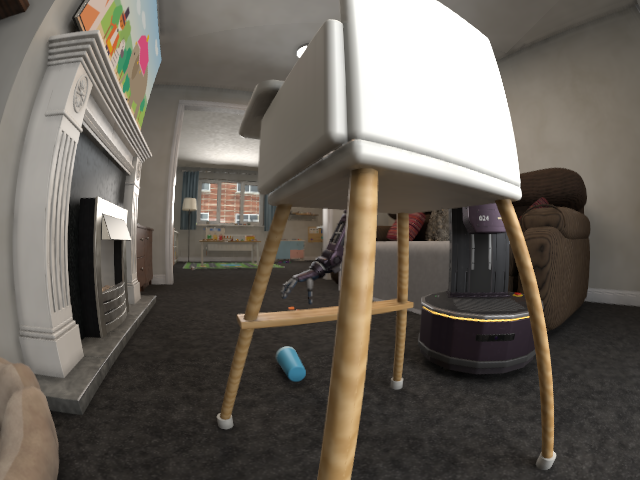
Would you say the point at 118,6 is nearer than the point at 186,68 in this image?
Yes

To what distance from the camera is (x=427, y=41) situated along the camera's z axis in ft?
0.929

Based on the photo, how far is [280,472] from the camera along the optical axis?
0.420 metres

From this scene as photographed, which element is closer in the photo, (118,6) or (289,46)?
(118,6)

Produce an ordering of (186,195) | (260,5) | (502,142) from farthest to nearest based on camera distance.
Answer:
1. (186,195)
2. (260,5)
3. (502,142)

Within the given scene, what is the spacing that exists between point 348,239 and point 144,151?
1.980 m

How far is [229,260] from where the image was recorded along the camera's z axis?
272.83 inches

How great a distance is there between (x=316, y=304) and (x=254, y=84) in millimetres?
2727

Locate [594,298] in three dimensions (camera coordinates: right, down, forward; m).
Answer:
(2.199, 0.469, 1.397)

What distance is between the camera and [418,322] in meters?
1.530

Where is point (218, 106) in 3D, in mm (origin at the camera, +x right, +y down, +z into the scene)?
(-1263, -1661, 3008)

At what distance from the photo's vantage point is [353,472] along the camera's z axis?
42.2cm

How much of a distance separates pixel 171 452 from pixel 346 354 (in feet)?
1.866

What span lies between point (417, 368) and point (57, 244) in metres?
1.325

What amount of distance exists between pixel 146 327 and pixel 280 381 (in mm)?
921

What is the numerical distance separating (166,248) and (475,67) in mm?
3157

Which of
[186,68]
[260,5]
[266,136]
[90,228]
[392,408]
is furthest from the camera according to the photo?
[186,68]

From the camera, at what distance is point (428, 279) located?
5.388 feet

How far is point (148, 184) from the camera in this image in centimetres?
269.5

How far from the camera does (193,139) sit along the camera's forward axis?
4.686 metres

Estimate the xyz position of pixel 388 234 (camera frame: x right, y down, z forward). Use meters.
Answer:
(0.695, -0.056, 2.749)

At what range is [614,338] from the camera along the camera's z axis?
73.5 cm

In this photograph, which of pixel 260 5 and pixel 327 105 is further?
pixel 260 5
